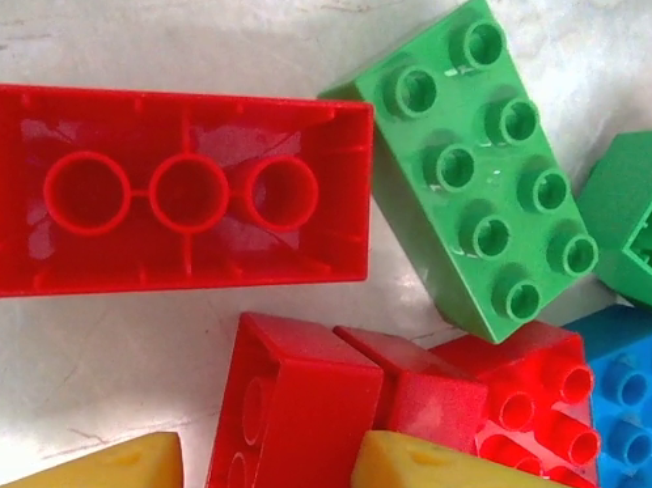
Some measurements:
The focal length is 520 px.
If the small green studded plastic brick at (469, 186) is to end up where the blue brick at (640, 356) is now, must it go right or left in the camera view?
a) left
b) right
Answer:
b) right
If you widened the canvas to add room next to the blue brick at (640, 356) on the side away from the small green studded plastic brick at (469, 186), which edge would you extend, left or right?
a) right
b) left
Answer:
a) right
